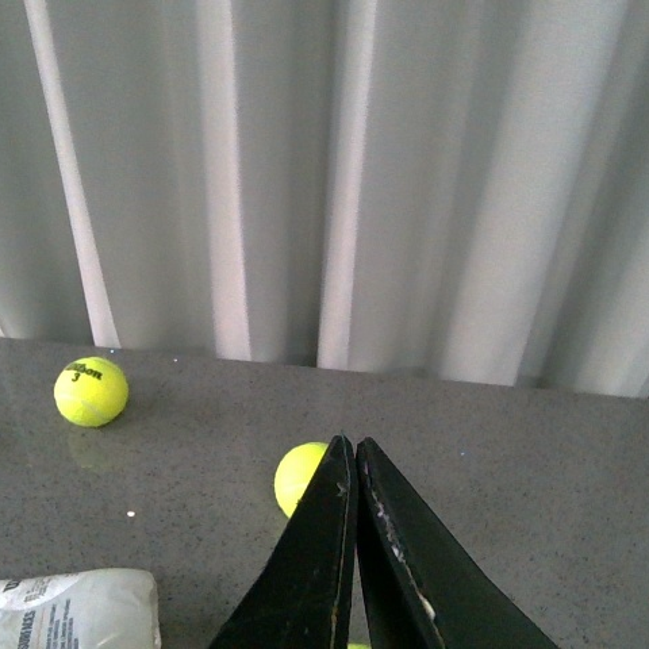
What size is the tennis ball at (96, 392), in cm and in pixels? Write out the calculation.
Actual size ~ 6.7 cm
Edges: (54, 392), (127, 392)
Size in pixels = 127 - 54 = 73 px
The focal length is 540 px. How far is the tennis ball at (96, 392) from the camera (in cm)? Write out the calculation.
Depth = focal length * actual size / size in pixels = 540 * 6.7 / 73 = 49.6 cm
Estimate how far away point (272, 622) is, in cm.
5.9
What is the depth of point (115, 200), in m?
0.560
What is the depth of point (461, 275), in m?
0.583
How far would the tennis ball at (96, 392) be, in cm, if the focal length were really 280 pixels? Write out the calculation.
Depth = focal length * actual size / size in pixels = 280 * 6.7 / 73 = 25.7 cm
